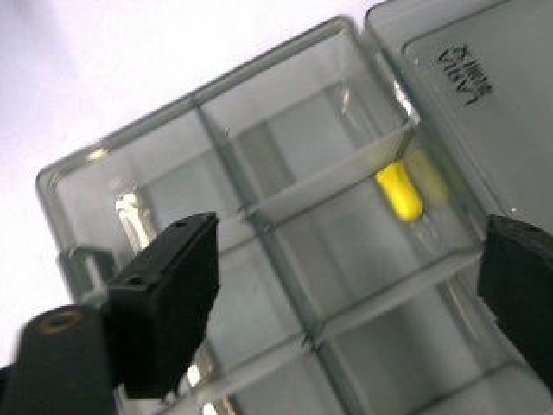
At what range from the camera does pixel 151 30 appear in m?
0.198

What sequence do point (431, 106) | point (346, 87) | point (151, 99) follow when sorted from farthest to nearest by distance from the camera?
1. point (151, 99)
2. point (346, 87)
3. point (431, 106)

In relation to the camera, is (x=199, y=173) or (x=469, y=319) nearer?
(x=469, y=319)

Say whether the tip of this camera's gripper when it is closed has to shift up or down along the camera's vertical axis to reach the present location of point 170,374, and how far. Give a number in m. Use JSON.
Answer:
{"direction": "down", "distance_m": 0.025}

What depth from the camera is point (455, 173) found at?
12.4 cm

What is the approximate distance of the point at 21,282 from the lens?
0.615ft

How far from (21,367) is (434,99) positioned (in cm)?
14.5

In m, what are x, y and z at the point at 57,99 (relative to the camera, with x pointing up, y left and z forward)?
(0.055, 0.110, 0.201)

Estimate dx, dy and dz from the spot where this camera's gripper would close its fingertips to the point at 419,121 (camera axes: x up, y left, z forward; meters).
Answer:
(0.036, -0.030, 0.015)

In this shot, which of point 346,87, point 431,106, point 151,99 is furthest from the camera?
point 151,99

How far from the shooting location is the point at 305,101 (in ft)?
0.571

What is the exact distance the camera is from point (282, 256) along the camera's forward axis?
0.164 metres

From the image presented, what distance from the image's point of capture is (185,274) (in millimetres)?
79

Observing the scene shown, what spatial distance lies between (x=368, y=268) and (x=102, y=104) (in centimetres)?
15.2

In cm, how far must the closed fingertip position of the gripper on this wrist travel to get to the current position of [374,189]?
5.6

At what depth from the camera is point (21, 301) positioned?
0.186 metres

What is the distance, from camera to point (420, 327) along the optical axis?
0.487 ft

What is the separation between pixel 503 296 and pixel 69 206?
0.149 metres

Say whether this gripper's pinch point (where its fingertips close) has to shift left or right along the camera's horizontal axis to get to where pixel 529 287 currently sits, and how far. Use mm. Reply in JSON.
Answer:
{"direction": "right", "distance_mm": 33}

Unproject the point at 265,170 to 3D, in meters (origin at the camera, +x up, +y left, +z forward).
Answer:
(0.017, 0.005, 0.173)

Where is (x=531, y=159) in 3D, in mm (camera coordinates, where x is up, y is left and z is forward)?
(19, -100, 138)

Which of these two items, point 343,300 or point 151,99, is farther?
point 151,99

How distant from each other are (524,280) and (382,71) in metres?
0.089

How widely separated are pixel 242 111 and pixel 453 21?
0.316 ft

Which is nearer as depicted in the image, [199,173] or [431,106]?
[431,106]

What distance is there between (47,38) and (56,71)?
0.020 metres

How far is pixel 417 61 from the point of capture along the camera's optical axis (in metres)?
0.147
